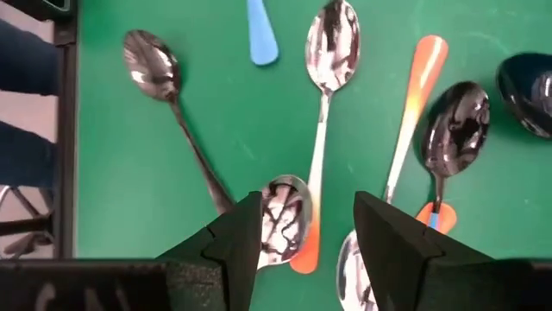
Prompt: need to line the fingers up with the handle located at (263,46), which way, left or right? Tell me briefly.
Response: Confirmed: left.

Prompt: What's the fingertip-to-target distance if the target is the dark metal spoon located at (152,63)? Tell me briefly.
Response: About 16.5 cm from the dark metal spoon located at (152,63).

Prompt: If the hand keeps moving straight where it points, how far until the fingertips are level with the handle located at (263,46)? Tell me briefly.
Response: Close to 12.1 cm.

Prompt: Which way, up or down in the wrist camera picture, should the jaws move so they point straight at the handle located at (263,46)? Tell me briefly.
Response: Shift up.

